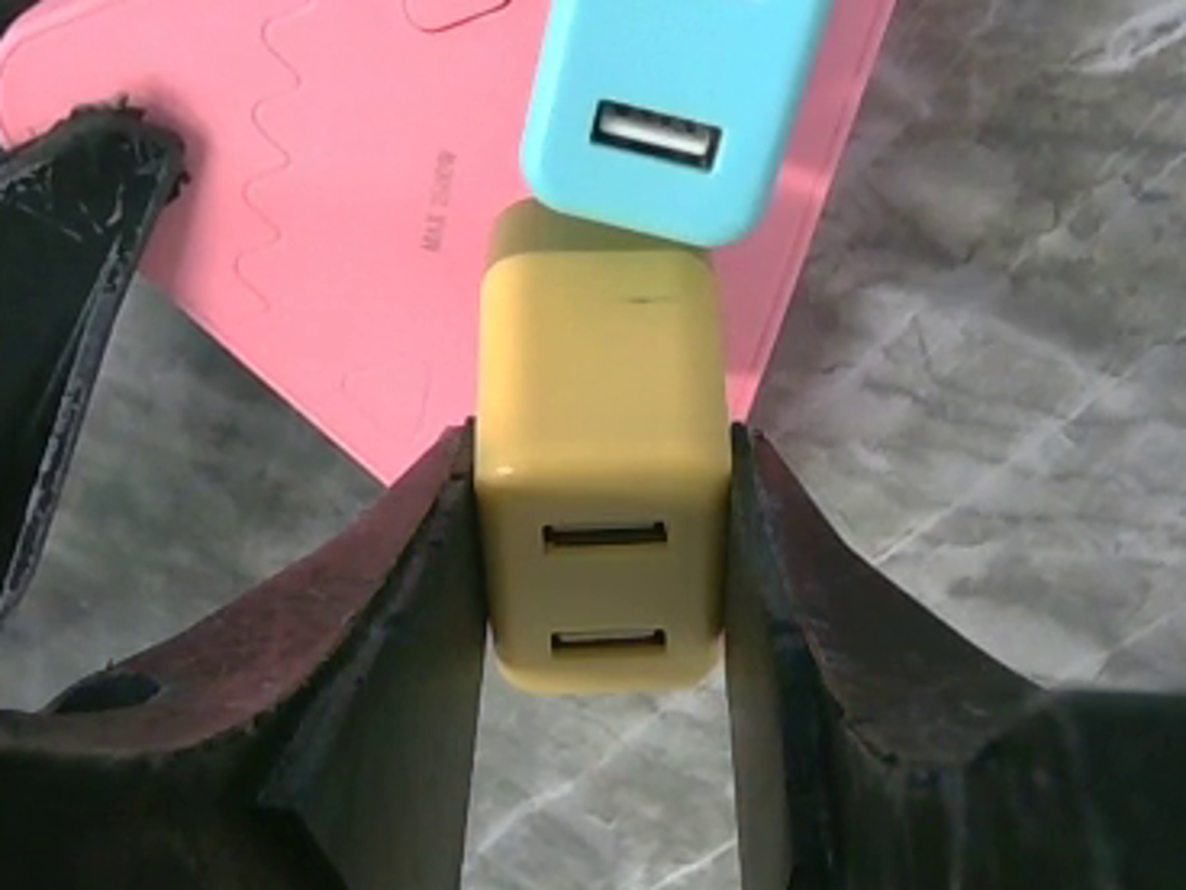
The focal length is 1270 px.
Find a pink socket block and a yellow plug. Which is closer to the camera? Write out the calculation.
Pink socket block: pixel (340, 37), depth ≈ 16.4 cm
Yellow plug: pixel (604, 404), depth ≈ 12.7 cm
Comparison: 12.7 < 16.4
Answer: yellow plug
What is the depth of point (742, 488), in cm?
12.6
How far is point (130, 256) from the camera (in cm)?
17.5
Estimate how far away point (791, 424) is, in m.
0.22
